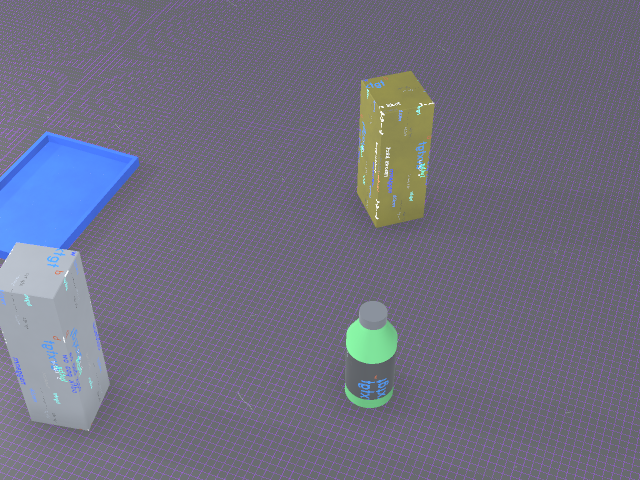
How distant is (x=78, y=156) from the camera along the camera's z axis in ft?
4.74

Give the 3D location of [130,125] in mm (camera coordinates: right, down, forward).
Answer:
(-286, -173, 1503)

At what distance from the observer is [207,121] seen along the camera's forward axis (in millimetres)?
1510

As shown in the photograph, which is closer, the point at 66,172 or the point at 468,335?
the point at 468,335

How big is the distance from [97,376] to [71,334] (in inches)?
4.25

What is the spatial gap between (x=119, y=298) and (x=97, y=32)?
0.63 meters

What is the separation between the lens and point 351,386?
1112 millimetres

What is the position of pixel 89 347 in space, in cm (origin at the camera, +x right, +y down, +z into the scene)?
(-24.7, 11.5, 106.5)

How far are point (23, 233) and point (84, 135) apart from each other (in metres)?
0.22

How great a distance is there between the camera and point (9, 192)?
138.6 cm

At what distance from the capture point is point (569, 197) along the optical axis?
1385 millimetres

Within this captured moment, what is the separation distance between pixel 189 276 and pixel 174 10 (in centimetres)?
65.6

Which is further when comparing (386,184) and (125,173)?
(125,173)

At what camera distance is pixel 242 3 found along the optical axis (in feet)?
5.78

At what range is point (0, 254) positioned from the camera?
4.236 ft

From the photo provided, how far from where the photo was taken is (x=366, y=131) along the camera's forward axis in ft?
4.22

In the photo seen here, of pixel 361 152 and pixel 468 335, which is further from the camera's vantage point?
pixel 361 152
